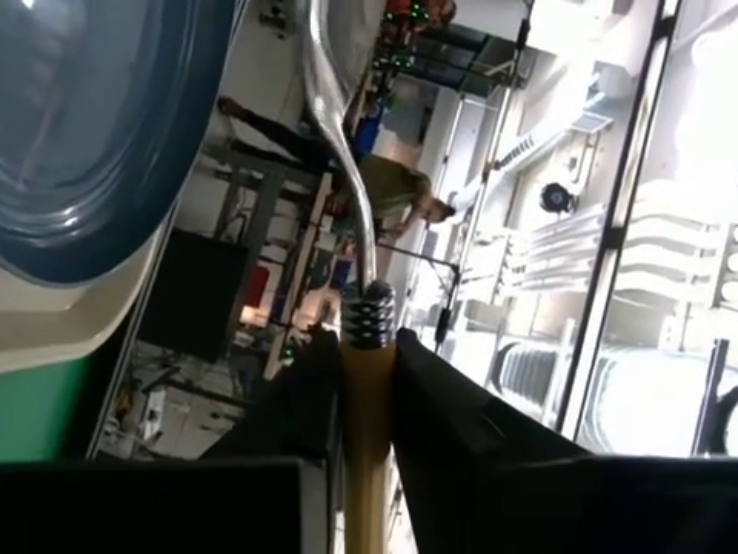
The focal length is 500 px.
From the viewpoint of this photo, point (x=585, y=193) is 4.2 metres away.
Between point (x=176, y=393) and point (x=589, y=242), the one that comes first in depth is point (x=176, y=393).
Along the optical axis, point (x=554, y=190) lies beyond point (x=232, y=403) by 1.1 metres.
